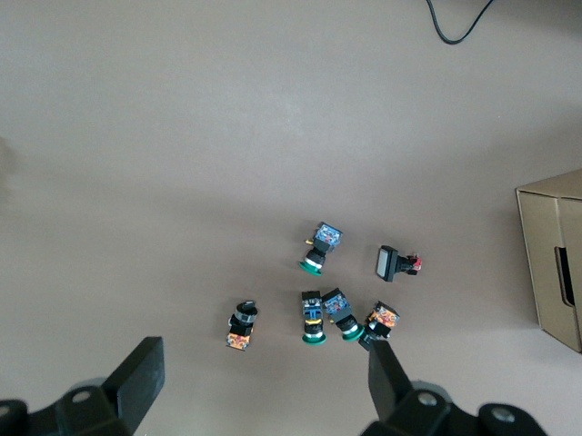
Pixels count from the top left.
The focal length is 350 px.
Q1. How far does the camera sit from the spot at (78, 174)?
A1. 53.4 centimetres

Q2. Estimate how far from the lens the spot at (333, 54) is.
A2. 50.9 centimetres

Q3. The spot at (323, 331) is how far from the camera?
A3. 58.3 centimetres

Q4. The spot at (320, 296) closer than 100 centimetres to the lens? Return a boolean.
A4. True

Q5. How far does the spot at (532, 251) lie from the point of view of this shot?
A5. 54.5 centimetres

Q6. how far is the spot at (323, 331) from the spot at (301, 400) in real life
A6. 13.2 centimetres

